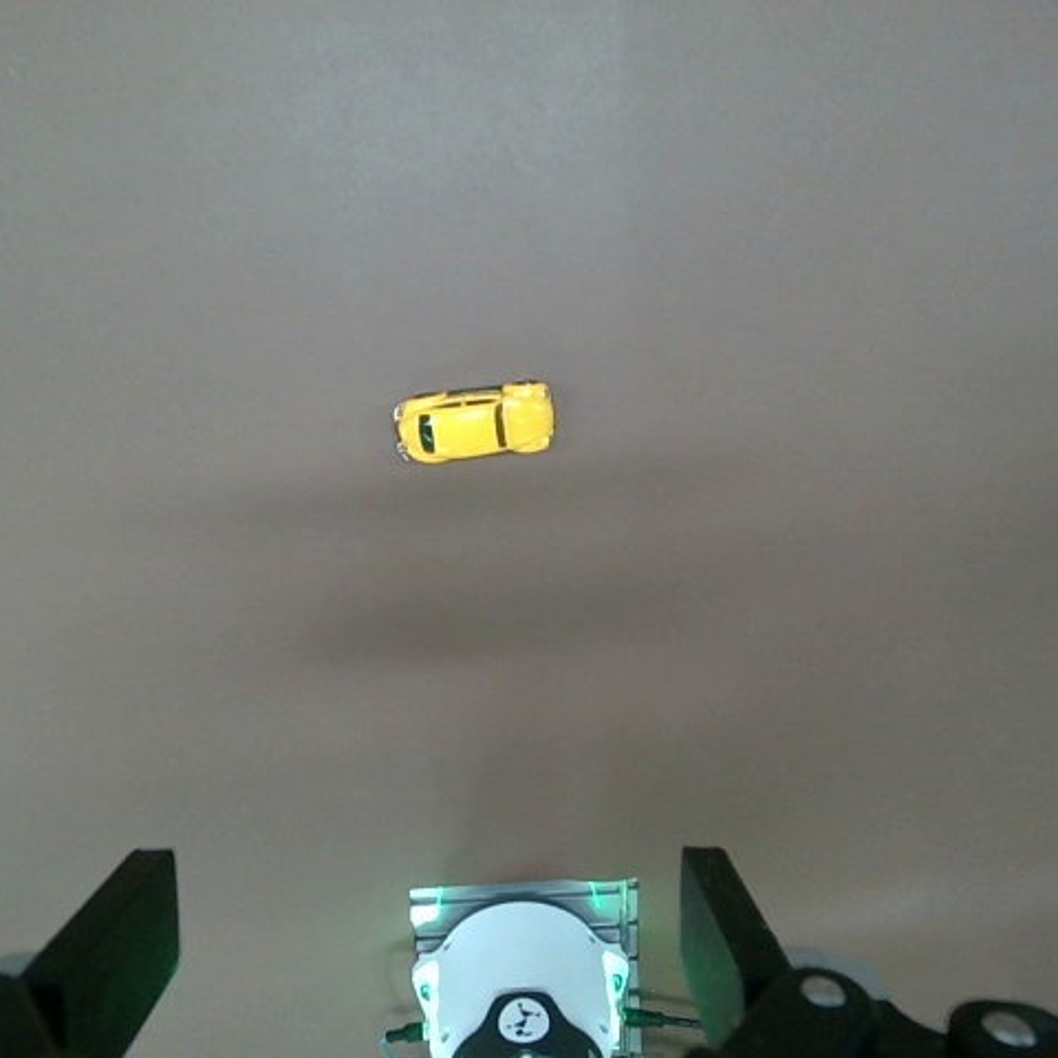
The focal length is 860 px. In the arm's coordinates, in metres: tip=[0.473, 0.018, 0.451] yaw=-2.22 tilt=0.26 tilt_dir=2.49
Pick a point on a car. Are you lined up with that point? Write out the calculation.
Car: pixel (490, 419)
Where the gripper would land: (466, 410)
Offset right in the picture ~ 0.015 m
Offset up in the picture ~ -0.006 m
Picture right, in the arm's axes = (cos(yaw), sin(yaw)) = (cos(-2.22), sin(-2.22)) = (-0.605, -0.797)
Picture up, in the arm's axes = (-sin(yaw), cos(yaw)) = (0.797, -0.605)
Move = offset right * picture right + offset up * picture up = 0.015 * (-0.605, -0.797) + (-0.006) * (0.797, -0.605) = (-0.014, -0.008) m
New position = tip + move = (0.473, 0.018) + (-0.014, -0.008) = (0.459, 0.010) m
Length of the move = sqrt((-0.014)**2 + (-0.008)**2) = 0.016 m
Lined up (within 0.02 m)? 0.016 < 0.02, so yes
